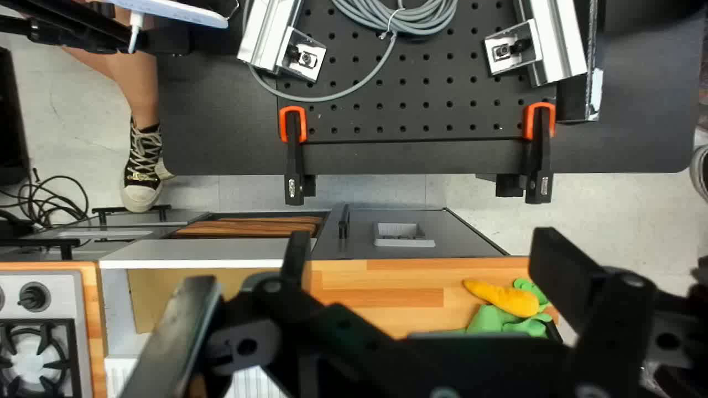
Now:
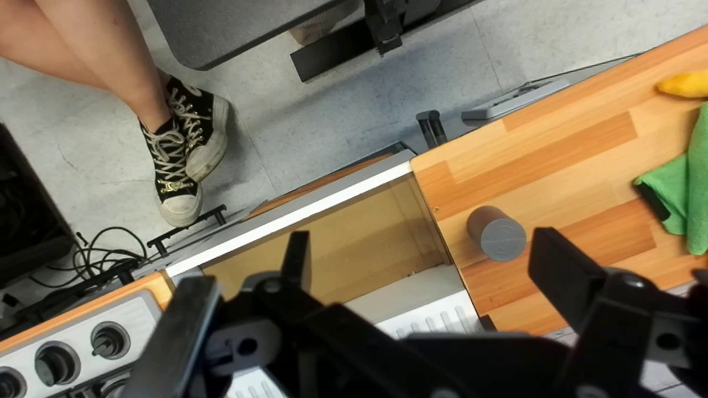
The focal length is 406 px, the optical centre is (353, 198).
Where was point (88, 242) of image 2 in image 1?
[40, 180]
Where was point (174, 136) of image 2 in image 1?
[155, 138]
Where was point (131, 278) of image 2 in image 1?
[70, 255]
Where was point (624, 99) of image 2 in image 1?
[444, 280]
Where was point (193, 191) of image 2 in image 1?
[155, 186]
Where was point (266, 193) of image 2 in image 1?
[211, 204]
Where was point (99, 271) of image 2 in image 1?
[39, 208]
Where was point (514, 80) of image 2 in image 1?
[437, 201]
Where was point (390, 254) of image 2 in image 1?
hidden
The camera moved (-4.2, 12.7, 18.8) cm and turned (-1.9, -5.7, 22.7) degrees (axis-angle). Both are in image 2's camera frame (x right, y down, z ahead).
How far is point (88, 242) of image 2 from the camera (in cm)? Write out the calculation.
Match in image 1: (40, 180)
Lens distortion: small
Without the rotation = (40, 180) rotated by (1.9, 5.7, -22.7) degrees = (113, 275)
Parallax in y = 275 − 242 = 33 px
Pixels from centre = 275 − 198 = 77 px
Depth = (focal length × move down − pixels from centre × move ahead) ÷ parallax = (406 × 12.7 − 77 × 18.8) ÷ 33 = (5156.2 − 1447.6) ÷ 33 = 3708.6 ÷ 33 = 112.4 cm
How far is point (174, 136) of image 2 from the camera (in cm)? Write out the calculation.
Match in image 1: (155, 138)
Lens distortion: small
Without the rotation = (155, 138) rotated by (1.9, 5.7, -22.7) degrees = (192, 198)
Parallax in y = 198 − 136 = 62 px
Pixels from centre = 198 − 198 = 0 px
Depth = (focal length × move down − pixels from centre × move ahead) ÷ parallax = (406 × 12.7 − 0 × 18.8) ÷ 62 = (5156.2 − 0) ÷ 62 = 5156.2 ÷ 62 = 83.2 cm
